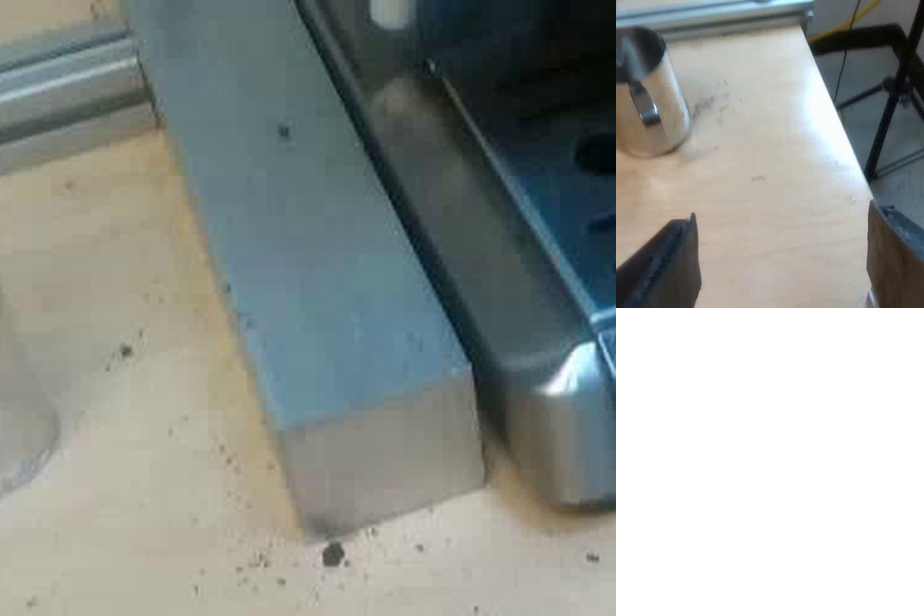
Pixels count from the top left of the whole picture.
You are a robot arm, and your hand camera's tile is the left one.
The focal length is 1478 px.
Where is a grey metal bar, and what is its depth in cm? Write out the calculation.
Location: (257, 137)
Endpoints: (174, 146), (334, 92)
Apparent size = sqrt((334 - 174)^2 + (146 - 92)^2) = 169 px
True size: about 4.8 cm
Distance = focal length * true size / apparent size = 1478 * 4.8 / 169 = 42.0 cm
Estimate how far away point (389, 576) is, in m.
0.378
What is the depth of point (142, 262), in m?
0.462
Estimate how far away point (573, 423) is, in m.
0.354
